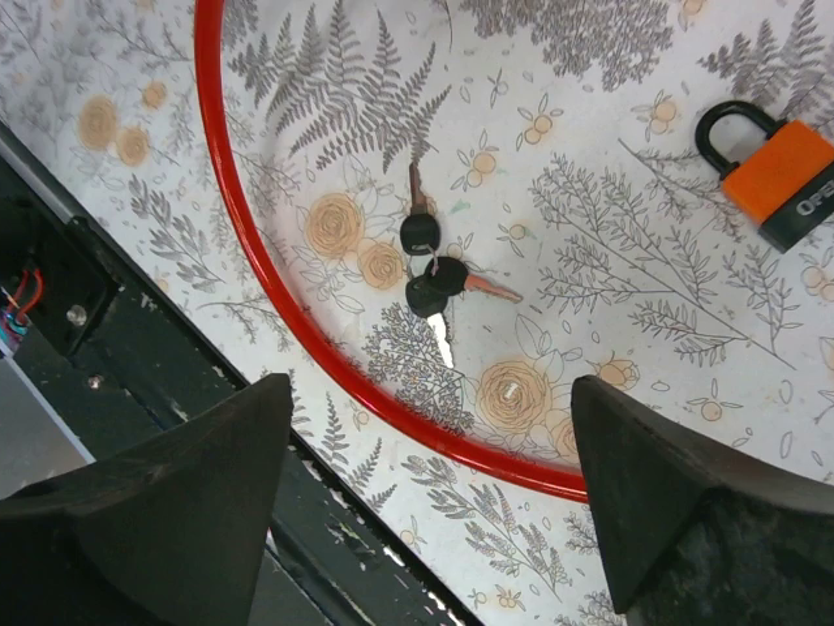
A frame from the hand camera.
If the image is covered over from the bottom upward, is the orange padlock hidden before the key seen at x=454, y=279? no
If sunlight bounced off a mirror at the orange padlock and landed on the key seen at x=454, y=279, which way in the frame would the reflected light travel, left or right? left
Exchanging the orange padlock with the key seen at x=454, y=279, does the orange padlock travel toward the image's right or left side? left
